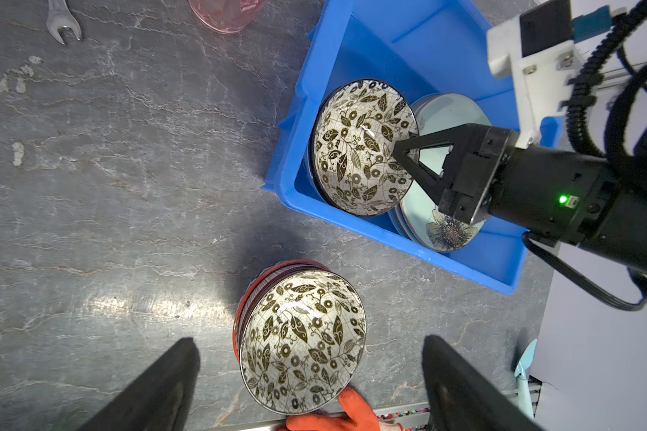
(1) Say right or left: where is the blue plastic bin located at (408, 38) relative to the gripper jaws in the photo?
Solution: right
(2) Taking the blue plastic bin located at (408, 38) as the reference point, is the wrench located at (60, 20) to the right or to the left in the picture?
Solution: left
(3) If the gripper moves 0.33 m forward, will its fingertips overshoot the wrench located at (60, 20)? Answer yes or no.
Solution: yes
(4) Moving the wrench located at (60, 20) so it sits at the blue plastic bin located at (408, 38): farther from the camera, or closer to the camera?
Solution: farther
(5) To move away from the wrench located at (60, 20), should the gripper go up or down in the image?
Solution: down
